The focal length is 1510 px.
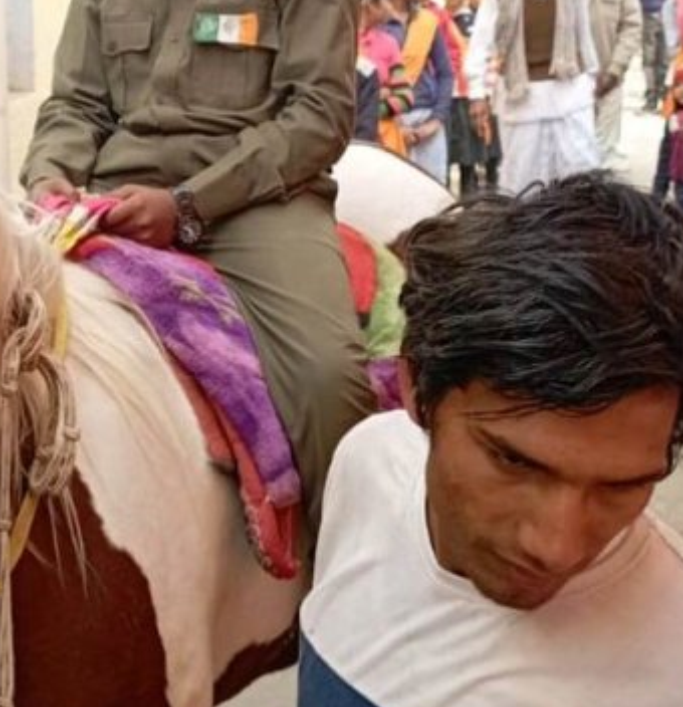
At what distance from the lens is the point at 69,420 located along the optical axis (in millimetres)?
2198

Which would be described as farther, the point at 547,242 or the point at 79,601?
the point at 79,601

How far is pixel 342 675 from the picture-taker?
1463mm

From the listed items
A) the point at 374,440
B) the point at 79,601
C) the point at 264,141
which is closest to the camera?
the point at 374,440

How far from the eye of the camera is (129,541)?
2.36 m

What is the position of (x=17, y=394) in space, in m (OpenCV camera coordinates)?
(-0.46, 0.06, 2.14)

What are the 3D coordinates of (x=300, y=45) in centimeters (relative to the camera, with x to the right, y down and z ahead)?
(-8, -61, 301)

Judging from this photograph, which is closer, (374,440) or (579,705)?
(579,705)

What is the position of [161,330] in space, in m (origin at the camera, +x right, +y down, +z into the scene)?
(-0.32, -0.04, 2.66)

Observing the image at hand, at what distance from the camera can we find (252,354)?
272 centimetres

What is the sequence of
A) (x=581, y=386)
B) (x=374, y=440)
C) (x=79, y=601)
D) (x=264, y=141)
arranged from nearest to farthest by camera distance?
(x=581, y=386), (x=374, y=440), (x=79, y=601), (x=264, y=141)

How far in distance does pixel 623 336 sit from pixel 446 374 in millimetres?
155

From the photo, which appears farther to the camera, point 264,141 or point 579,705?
point 264,141

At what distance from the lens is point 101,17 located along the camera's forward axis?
10.4 feet

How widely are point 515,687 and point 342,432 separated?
145cm

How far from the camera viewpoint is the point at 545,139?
9.45 m

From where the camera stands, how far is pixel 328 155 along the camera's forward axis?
304 centimetres

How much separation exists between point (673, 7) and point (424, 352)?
1198cm

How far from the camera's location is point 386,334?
3167 millimetres

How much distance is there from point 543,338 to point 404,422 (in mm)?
441

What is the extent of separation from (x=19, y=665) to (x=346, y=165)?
6.69 feet

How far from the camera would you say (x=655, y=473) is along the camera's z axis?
1.24 metres

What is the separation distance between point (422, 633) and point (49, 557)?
101 cm
